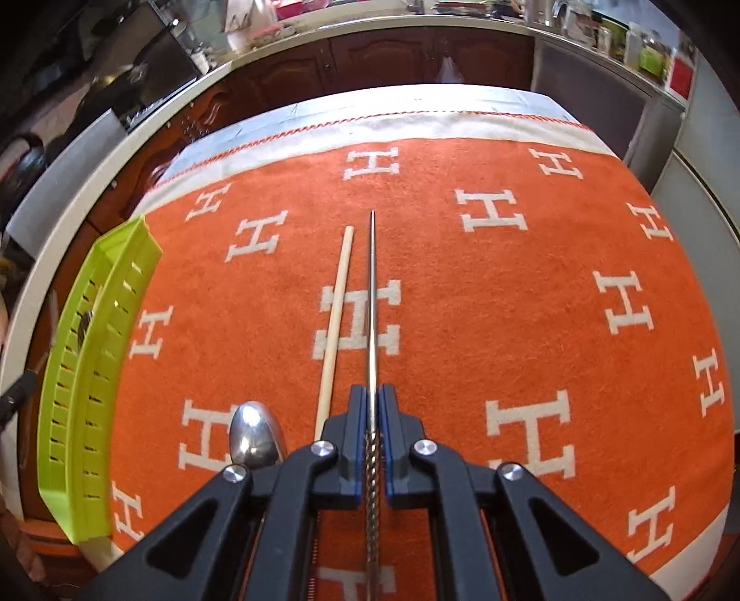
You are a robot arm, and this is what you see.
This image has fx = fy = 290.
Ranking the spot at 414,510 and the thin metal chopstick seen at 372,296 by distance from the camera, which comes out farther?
The thin metal chopstick seen at 372,296.
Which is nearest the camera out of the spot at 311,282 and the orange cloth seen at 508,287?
The orange cloth seen at 508,287.
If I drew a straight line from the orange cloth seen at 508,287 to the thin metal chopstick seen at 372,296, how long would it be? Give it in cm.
7.6 cm.
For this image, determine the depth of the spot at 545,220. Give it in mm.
162 mm.
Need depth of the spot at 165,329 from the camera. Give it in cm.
17.4 cm.
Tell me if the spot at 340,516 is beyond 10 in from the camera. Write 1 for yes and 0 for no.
0
